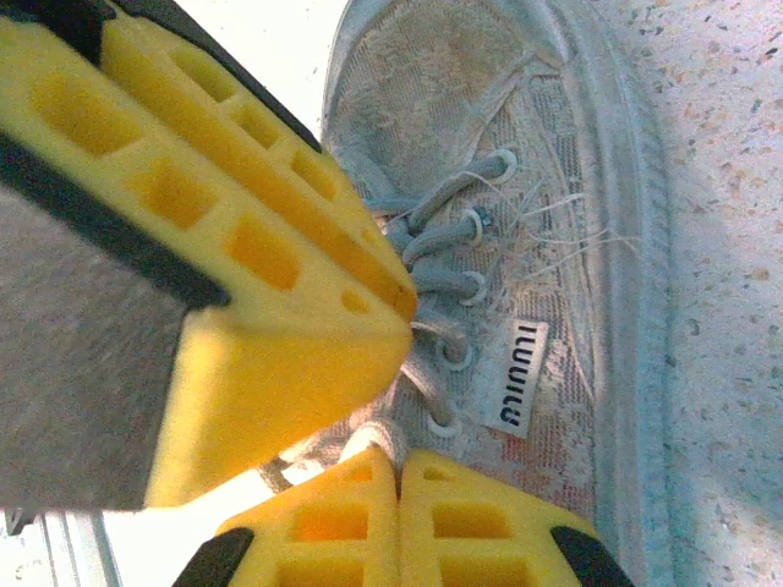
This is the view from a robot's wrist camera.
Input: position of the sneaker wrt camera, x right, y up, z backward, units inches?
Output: (1.0, 1.7, -4.7)
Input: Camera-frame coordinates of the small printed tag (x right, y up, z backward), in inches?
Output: (1.0, -0.5, -4.1)
